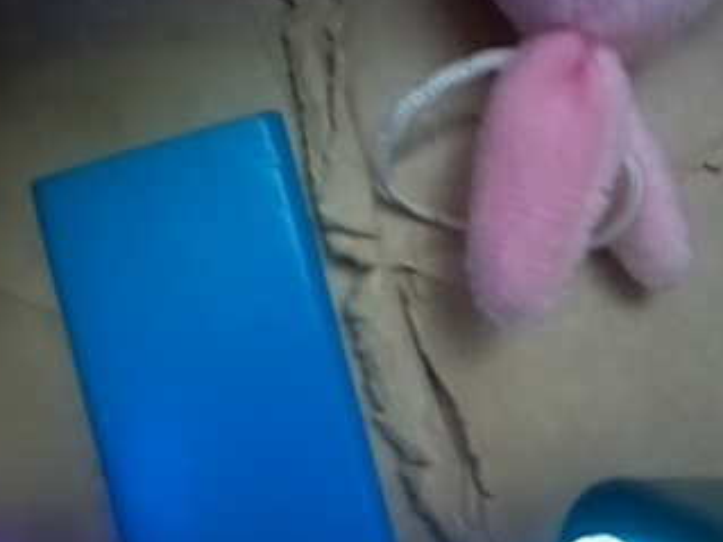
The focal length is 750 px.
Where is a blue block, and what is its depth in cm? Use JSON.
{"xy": [225, 438], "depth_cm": 10.5}
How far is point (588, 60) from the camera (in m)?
0.097
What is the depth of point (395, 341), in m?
0.117
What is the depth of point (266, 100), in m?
0.118
